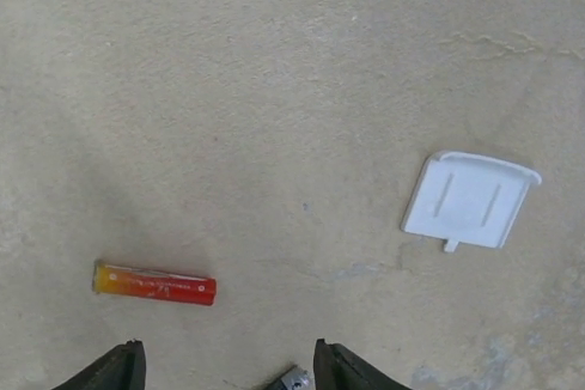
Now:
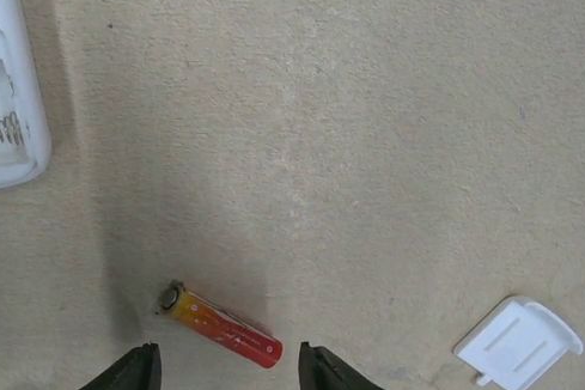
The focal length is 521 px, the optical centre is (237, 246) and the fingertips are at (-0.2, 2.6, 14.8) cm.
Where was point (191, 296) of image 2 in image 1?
[110, 269]
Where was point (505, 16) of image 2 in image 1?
out of view
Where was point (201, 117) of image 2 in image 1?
[39, 124]
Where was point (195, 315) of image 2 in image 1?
[120, 283]
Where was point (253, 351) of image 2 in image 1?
[187, 294]
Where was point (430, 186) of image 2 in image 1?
[276, 91]
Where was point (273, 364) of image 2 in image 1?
[214, 299]
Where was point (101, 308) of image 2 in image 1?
[50, 305]
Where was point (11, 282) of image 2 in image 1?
out of view
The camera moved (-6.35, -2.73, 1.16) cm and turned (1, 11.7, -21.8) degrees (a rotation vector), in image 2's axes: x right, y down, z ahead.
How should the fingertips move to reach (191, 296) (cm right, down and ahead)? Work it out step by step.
Same point in image 1: (110, 269)
Lens distortion: small
With the camera's turn undone = (110, 269) rotated by (-1, -11.7, 21.8) degrees = (-9, 206)
Disparity in x = -9 - 191 = -200 px
Pixels from centre = -9 - 237 = -246 px
Depth = (focal length * move right - pixels from centre * move ahead) / disparity = (521 * (-6.35) - (-246) * 1.16) / (-200) = (-3308.35 - (-285.36)) / (-200) = -3022.99 / (-200) = 15.1 cm
Right of the camera = (x - centre x) * depth / focal length = (191 - 237) * 15.1 / 521 = -1.3 cm
Down from the camera = (y - centre y) * depth / focal length = (296 - 246) * 15.1 / 521 = 1.4 cm
From the fingertips = (right, down, depth) - fingertips = (-1.3, 1.4, 15.1) - (-0.2, 2.6, 14.8) = (-1.1, -1.2, 0.3) cm
Would closing now pinch that exact spot? maybe
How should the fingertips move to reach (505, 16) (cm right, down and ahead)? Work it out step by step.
Same point in image 1: out of view, so can't triangulate
Depth ~ 14.0 cm
Right of the camera ~ 7.3 cm
Down from the camera ~ -6.3 cm
From the fingertips = (right, down, depth) - fingertips = (7.3, -6.3, 14.0) - (-0.2, 2.6, 14.8) = (7.5, -8.9, -0.8) cm
Would closing now pinch that exact spot? no
